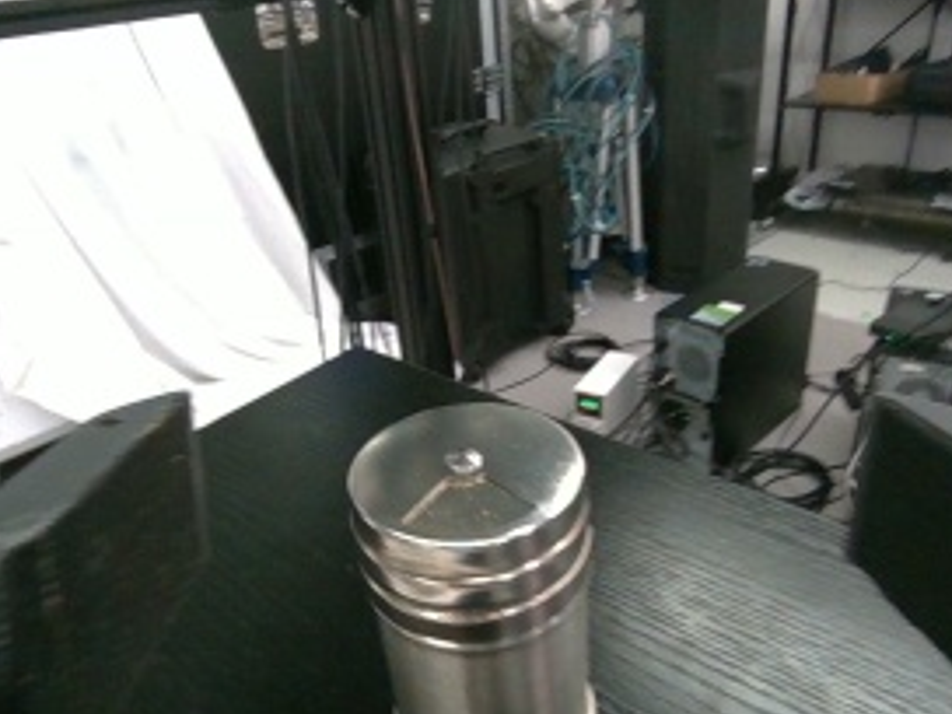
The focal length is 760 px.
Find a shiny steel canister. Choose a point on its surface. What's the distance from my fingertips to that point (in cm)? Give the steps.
Where the fingertips would meet: at (515, 427), depth ~ 11.2 cm
Shiny steel canister: at (467, 477), depth ~ 12.9 cm
Forward = object depth - fingertip depth = 12.9 - 11.2 = 1.7 cm
Right of the fingertips ~ -0.7 cm
Down from the fingertips ~ 1.0 cm
Distance = sqrt(forward**2 + right**2 + down**2) = sqrt(1.7**2 + (-0.7)**2 + 1.0**2) = 2.1 cm
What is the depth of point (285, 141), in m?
1.907
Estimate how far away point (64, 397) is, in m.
1.676
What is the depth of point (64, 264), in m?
1.587
